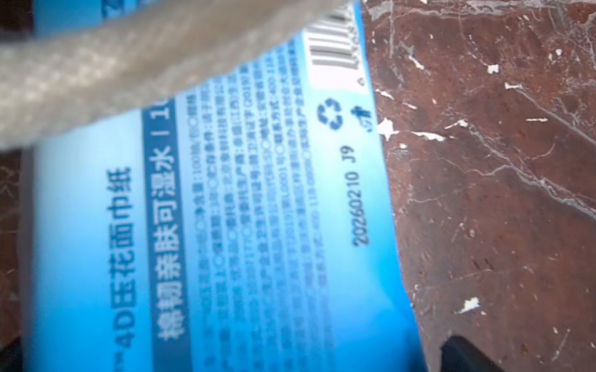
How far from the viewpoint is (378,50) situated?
0.653ft

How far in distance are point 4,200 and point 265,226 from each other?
3.92 inches

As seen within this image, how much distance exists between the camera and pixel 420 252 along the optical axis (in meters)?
0.19

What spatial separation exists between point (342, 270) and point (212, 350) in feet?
0.11

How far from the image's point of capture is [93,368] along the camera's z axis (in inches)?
2.91

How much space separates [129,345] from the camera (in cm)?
7.7

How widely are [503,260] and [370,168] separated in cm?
13.7

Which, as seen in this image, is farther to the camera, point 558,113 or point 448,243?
point 558,113

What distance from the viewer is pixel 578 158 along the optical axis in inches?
9.56

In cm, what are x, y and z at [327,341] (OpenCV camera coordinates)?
(0.6, 3.1, 9.3)

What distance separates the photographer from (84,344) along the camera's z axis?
0.07 m

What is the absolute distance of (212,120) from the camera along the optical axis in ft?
0.29

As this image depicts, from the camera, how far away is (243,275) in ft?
0.29

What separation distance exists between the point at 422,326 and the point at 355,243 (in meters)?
0.10

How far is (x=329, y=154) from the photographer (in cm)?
9.9

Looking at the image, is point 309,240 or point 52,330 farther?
point 309,240

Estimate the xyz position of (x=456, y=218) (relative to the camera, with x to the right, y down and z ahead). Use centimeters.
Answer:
(7.3, 1.3, 20.2)

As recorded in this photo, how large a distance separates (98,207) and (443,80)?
18.7 centimetres

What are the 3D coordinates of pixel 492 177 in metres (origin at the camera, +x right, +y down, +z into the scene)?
(0.096, -0.005, 0.216)

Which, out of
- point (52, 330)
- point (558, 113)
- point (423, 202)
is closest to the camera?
point (52, 330)

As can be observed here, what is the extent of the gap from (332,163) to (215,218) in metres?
0.03

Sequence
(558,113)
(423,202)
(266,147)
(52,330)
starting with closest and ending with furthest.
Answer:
(52,330) → (266,147) → (423,202) → (558,113)
